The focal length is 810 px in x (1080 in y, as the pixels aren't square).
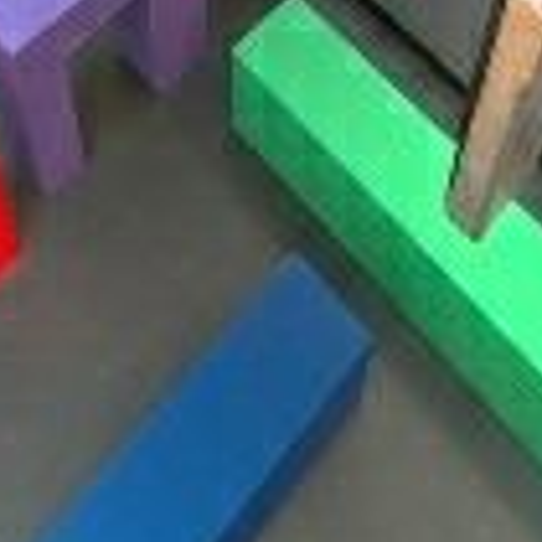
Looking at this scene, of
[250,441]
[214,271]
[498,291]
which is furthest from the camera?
[214,271]

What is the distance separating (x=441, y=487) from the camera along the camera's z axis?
0.971ft

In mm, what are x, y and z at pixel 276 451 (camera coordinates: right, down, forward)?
(1, 42, 260)

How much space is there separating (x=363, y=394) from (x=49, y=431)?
0.117 metres

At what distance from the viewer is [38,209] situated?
0.338 meters

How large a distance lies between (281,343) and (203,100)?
0.122 m

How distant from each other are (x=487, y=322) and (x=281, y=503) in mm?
85

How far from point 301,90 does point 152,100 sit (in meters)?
0.080

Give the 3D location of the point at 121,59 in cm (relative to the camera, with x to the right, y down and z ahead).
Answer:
(-7.0, -7.5, 37.2)

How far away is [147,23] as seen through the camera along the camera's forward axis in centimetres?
33.7

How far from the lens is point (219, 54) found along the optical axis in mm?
375

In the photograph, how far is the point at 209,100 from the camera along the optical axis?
36.4 cm

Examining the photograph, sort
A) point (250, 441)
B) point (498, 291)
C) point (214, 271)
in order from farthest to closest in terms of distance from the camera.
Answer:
point (214, 271), point (498, 291), point (250, 441)

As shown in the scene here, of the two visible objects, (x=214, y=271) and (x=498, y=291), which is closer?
(x=498, y=291)

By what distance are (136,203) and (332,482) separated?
0.391ft

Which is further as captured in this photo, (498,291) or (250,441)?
(498,291)

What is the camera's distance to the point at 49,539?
0.809 ft

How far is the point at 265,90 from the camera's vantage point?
1.057 ft

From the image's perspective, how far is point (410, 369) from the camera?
0.314 meters

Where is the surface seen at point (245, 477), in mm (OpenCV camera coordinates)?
(-8, 47, 257)

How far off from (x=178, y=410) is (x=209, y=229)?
0.086 metres

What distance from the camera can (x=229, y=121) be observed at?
360mm
